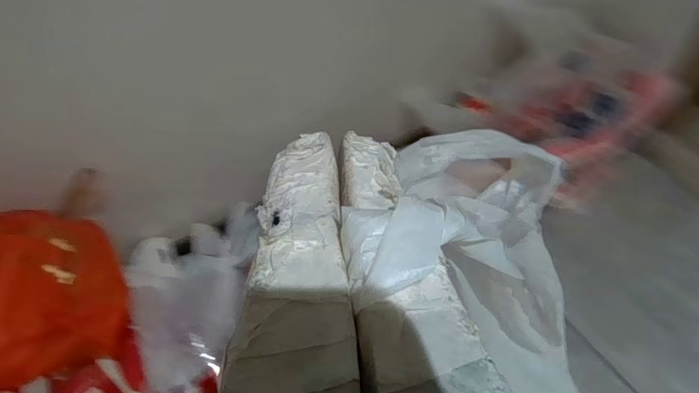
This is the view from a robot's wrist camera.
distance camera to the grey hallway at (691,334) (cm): 83.7
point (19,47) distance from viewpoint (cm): 53.6
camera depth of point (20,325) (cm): 51.7
